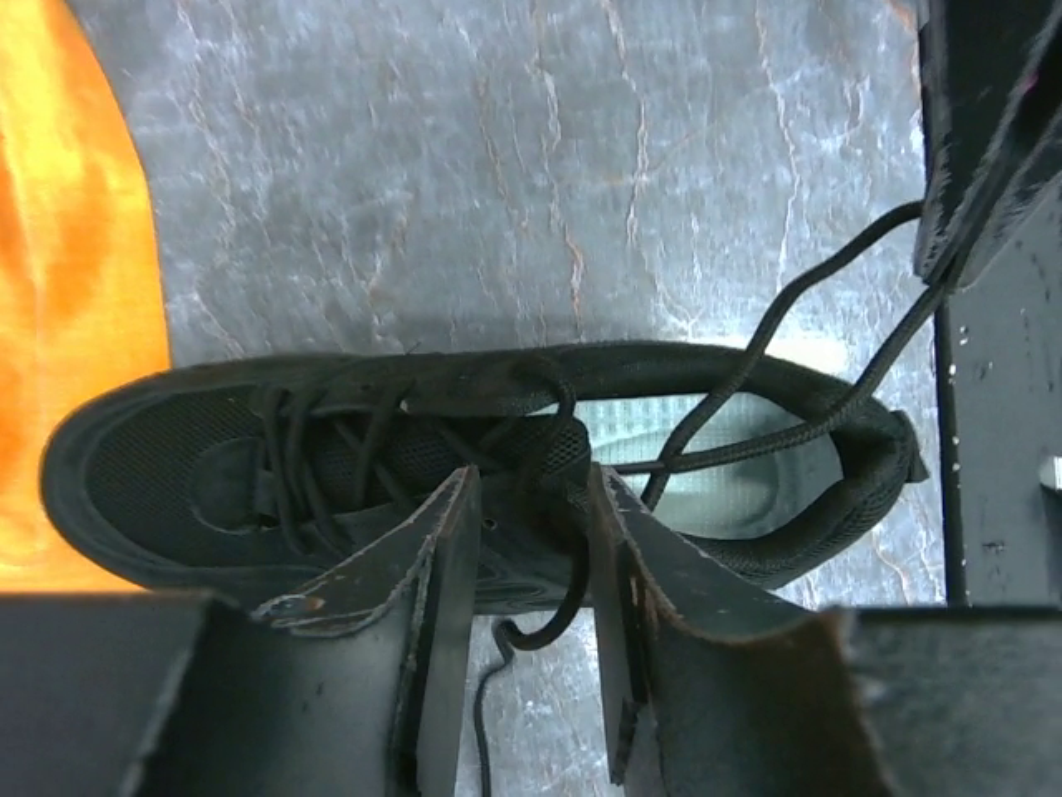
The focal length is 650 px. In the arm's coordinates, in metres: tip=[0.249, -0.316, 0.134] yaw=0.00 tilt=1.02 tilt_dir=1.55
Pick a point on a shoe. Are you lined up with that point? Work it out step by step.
Shoe: at (234, 480)
Spot straight below the gripper: (531, 482)
Offset right in the picture ≈ -0.088 m
Offset up in the picture ≈ 0.001 m
Picture right, in the arm's axes = (cos(yaw), sin(yaw)) = (cos(0.00), sin(0.00)) = (1.000, 0.000)
Picture up, in the arm's axes = (-sin(yaw), cos(yaw)) = (0.000, 1.000)
Move = offset right × picture right + offset up × picture up = -0.088 × (1.000, 0.000) + 0.001 × (0.000, 1.000) = (-0.088, 0.001) m
Goal = tip + move = (0.249, -0.316) + (-0.088, 0.001) = (0.161, -0.315) m
Distance to move = √((-0.088)² + 0.001²) = 0.088 m
Lined up (within 0.02 m)? 0.088 ≥ 0.02, so no
